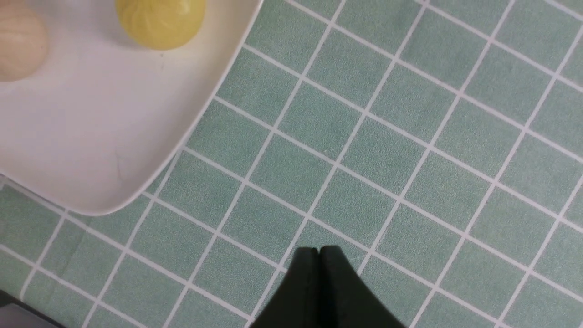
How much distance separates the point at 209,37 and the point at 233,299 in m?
0.178

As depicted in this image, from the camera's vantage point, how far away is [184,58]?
0.279 m

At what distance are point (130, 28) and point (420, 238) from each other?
224mm

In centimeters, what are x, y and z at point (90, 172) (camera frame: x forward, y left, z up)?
(27.8, 14.0, -0.1)

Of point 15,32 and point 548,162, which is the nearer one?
point 15,32

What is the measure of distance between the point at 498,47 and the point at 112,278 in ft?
1.000

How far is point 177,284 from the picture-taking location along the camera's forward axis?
28.4 centimetres

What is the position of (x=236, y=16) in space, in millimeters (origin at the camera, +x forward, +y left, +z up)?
(277, 43, 103)

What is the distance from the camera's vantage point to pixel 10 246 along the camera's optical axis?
28.8cm

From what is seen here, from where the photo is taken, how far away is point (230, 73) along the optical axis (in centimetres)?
28.3

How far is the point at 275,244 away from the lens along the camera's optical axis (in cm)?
28.2

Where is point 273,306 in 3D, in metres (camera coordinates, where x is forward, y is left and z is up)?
(0.083, 0.005, -0.027)

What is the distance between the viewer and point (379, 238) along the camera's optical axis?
28.0 centimetres

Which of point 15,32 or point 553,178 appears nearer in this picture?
point 15,32

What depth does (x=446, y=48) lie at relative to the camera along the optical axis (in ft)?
0.911

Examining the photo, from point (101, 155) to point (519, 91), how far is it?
0.282 m

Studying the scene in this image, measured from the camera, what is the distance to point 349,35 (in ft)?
0.918

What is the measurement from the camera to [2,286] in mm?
288

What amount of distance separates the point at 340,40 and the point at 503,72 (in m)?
0.111

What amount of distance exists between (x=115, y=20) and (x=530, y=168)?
0.969 feet
